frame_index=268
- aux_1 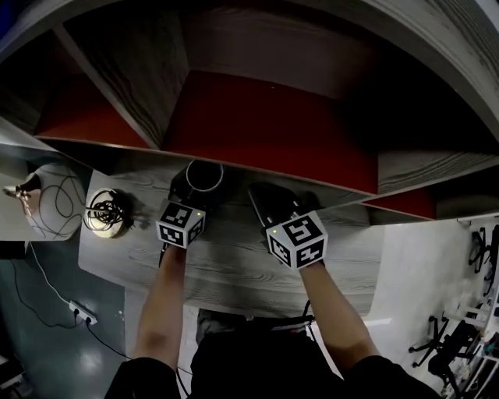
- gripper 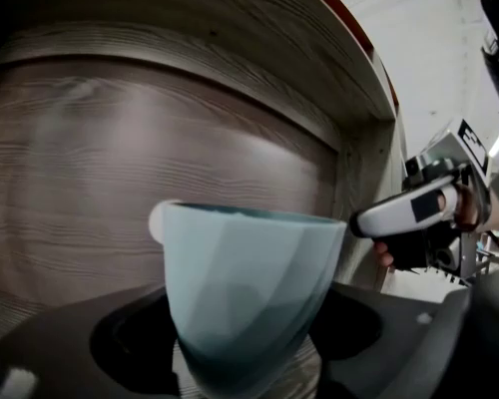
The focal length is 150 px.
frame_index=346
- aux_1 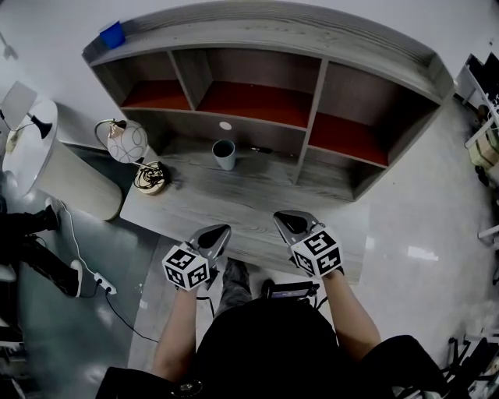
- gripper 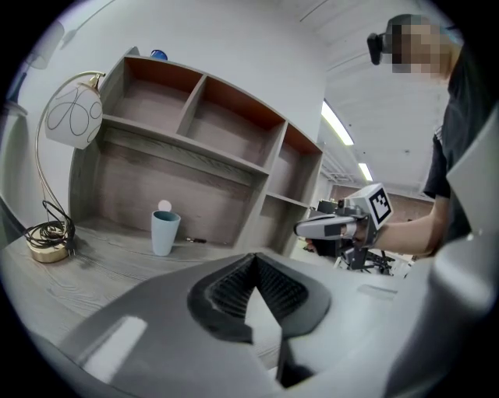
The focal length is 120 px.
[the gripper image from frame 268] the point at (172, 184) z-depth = 13.9cm
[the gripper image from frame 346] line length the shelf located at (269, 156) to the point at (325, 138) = 293.8cm
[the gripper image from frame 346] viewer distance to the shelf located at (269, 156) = 41.3cm
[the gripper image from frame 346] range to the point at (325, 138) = 238.0cm
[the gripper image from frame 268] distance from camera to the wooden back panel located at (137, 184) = 12.0cm
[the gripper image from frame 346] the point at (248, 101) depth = 33.0cm
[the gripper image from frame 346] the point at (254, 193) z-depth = 43.9cm
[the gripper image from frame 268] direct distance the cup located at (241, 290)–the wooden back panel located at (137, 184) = 13.0cm
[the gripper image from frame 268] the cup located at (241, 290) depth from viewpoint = 6.1cm
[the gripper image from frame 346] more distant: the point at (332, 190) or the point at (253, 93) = The point at (332, 190)
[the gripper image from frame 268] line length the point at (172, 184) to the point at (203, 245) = 10.3cm
